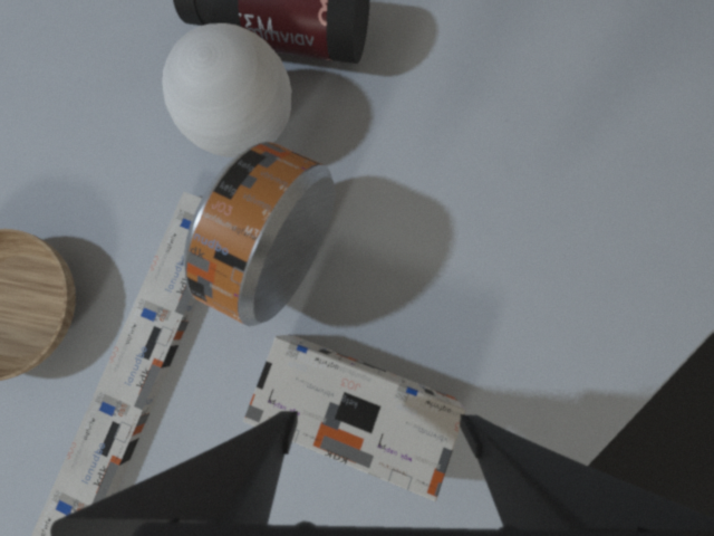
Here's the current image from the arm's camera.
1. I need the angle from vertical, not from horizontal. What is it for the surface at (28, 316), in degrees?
90 deg.
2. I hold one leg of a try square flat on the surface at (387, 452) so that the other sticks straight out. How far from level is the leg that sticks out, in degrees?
90 deg.
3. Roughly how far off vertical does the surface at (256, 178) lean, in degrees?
67 deg.
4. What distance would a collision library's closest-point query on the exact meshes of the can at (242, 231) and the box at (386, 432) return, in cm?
0.8 cm.
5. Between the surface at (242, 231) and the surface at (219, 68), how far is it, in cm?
8.7 cm.
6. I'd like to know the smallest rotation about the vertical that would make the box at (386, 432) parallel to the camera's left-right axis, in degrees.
20 deg.
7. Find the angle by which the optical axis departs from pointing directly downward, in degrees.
9 deg.
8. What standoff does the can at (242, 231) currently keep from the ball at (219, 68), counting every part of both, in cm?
1.5 cm.
